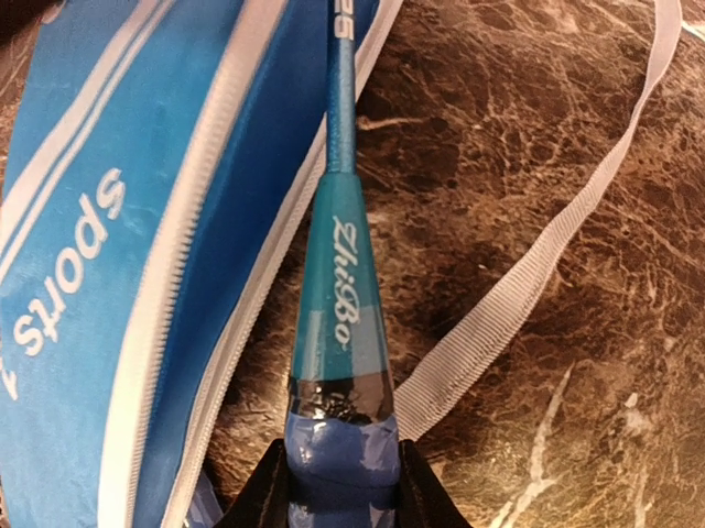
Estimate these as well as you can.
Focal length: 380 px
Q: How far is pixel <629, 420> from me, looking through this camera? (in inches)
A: Approx. 4.0 in.
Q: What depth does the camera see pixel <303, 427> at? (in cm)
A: Approx. 7.2 cm.
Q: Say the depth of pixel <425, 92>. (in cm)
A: Approx. 11.7 cm.
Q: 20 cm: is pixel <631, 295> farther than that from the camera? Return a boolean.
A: False
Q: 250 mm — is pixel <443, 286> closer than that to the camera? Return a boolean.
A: True
